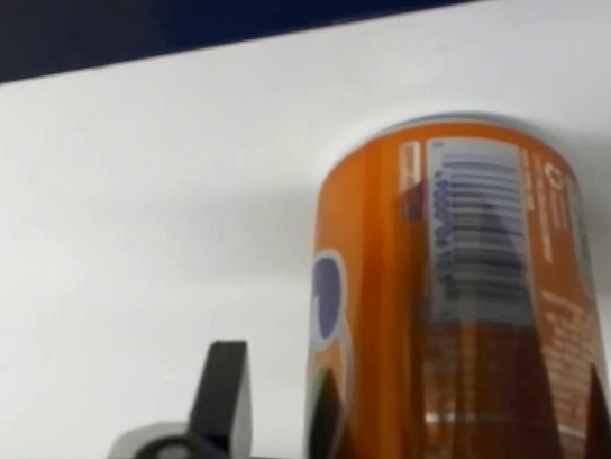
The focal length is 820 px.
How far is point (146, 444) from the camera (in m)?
0.118
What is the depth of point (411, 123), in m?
0.164
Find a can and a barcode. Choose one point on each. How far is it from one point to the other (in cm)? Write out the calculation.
Can: at (459, 457), depth: about 12.9 cm
Barcode: at (480, 260), depth: about 14.4 cm
Gap in the image plane: about 3.2 cm
Depth gap = 14.4 - 12.9 = 1.5 cm
Total distance = sqrt(gap in the image plane^2 + depth gap^2) = sqrt(3.2^2 + 1.5^2) = 3.5 cm
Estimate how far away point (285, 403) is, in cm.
28.7
